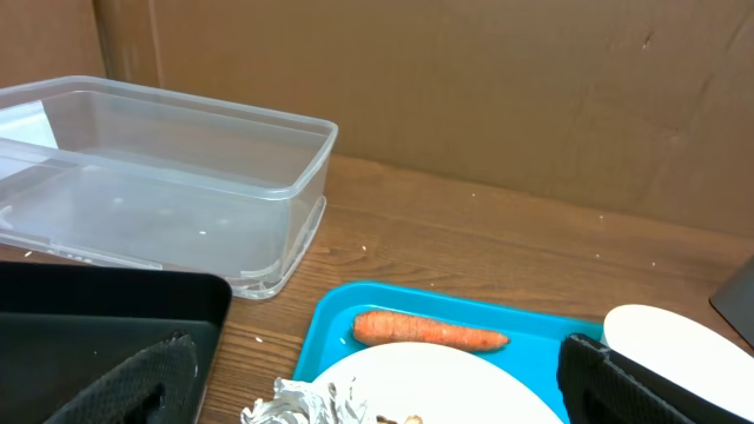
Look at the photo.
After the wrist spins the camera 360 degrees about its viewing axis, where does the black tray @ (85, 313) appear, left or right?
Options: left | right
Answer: left
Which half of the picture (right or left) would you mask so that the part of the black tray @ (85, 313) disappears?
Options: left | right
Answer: left
